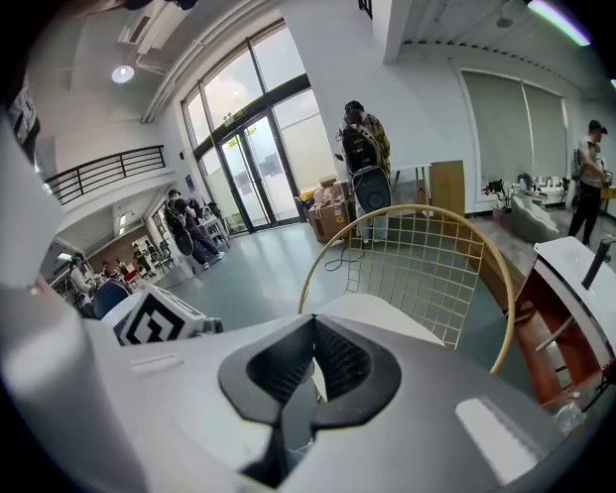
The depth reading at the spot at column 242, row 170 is 3.07 m.
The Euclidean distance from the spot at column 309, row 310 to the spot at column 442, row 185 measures 2.53 m.
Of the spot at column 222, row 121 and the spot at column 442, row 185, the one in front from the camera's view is the spot at column 442, row 185.
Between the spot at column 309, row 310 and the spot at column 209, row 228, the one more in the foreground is the spot at column 309, row 310.
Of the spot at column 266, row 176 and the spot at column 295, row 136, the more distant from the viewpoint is the spot at column 266, row 176.
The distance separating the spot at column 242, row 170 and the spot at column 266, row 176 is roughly 0.66 m.
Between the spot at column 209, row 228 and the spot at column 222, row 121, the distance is 2.56 m.
